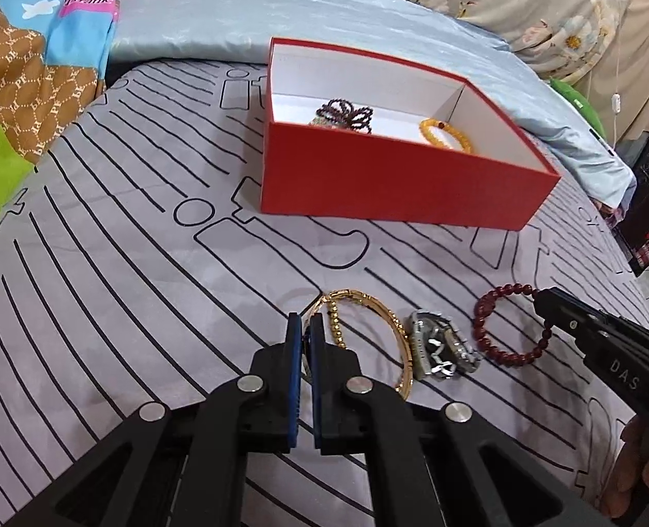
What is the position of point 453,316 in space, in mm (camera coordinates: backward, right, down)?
(-183, 79, 34)

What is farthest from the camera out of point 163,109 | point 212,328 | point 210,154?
point 163,109

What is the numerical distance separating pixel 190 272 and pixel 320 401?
0.114m

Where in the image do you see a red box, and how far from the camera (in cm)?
[388,181], 18.5 cm

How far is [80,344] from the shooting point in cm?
12.0

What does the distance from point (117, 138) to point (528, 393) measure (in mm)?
356

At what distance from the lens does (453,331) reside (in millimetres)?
162

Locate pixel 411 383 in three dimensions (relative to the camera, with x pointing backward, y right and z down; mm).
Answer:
(-153, 46, 62)

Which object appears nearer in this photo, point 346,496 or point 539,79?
point 346,496

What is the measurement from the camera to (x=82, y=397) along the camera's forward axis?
0.107 metres

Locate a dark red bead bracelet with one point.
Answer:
[512,324]

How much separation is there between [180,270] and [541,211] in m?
0.341

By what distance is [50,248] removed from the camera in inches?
5.44

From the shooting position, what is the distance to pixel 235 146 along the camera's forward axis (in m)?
0.231

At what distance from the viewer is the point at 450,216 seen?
0.721 feet

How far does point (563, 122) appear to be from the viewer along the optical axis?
49.0cm

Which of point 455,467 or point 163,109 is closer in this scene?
point 455,467

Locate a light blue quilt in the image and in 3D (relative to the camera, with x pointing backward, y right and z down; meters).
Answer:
(356, 12), at (-0.577, 0.086, -0.588)

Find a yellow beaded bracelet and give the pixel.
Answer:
(444, 136)

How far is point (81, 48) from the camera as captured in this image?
0.237 metres

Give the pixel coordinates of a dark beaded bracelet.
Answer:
(349, 114)

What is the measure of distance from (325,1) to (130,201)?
77.6cm

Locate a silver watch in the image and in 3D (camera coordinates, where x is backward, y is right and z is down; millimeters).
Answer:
(440, 350), at (-159, 62, 47)
